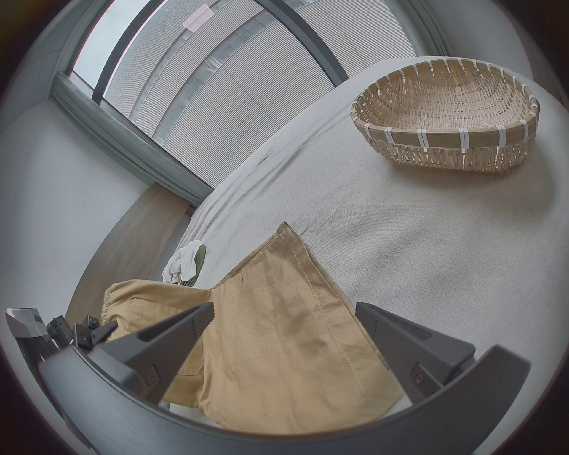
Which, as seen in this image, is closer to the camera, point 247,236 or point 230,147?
point 247,236

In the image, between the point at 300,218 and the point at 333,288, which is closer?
the point at 333,288

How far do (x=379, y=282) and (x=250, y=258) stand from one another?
21.5 centimetres

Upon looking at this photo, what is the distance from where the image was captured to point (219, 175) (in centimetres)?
123.7

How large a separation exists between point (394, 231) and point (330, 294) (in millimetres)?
91

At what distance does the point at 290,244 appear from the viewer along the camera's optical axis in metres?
0.218

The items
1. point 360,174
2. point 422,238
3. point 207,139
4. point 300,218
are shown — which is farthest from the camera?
point 207,139

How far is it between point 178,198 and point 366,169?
1510 mm

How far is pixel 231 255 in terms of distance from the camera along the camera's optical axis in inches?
13.98

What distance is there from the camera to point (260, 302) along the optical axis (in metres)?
0.209

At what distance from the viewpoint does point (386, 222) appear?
0.146 m

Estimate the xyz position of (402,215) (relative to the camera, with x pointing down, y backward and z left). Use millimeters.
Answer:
(-13, -134, -123)

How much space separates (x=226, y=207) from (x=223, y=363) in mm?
525

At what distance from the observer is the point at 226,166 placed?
119.2 cm

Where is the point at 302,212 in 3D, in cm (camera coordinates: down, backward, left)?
(-2.5, -25.5, -3.2)

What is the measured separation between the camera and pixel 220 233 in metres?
0.490

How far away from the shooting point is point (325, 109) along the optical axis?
52.7 centimetres

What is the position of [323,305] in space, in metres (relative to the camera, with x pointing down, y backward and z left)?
(0.079, -0.144, -0.041)

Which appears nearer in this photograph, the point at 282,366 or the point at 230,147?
the point at 282,366

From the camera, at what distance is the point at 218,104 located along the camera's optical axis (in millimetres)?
878

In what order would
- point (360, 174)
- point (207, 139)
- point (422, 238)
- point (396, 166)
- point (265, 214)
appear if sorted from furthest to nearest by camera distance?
point (207, 139)
point (265, 214)
point (360, 174)
point (396, 166)
point (422, 238)

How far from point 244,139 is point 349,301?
125.1 cm

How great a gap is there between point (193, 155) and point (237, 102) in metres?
0.562
